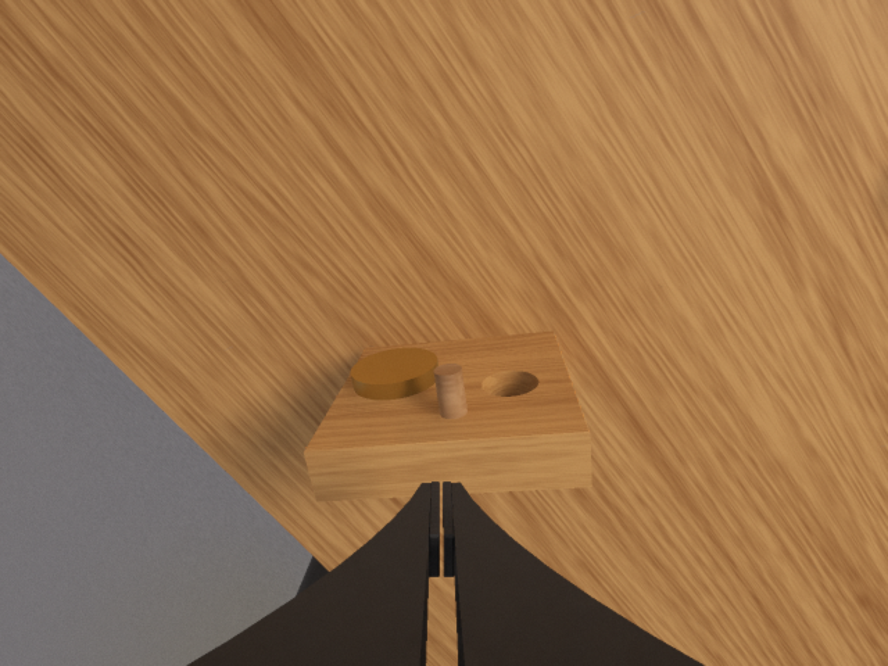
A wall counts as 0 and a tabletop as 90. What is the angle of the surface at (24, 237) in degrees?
90

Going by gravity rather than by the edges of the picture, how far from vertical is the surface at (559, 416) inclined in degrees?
0

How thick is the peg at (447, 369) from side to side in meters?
0.01

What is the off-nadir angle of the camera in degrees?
21

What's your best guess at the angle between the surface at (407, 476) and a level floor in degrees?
0

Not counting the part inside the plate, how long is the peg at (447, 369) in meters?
0.02

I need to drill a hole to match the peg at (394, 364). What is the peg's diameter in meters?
0.04

